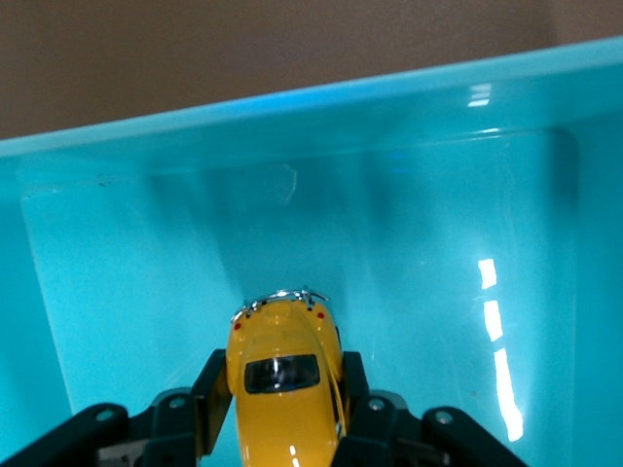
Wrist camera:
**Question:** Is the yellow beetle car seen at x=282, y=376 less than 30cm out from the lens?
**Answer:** Yes.

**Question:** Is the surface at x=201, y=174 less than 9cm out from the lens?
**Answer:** No.

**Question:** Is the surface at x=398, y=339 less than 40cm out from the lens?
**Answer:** Yes.

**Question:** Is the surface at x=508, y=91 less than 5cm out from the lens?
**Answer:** No.

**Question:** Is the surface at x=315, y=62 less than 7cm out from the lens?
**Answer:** No.

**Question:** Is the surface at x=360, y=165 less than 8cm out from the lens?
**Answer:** No.

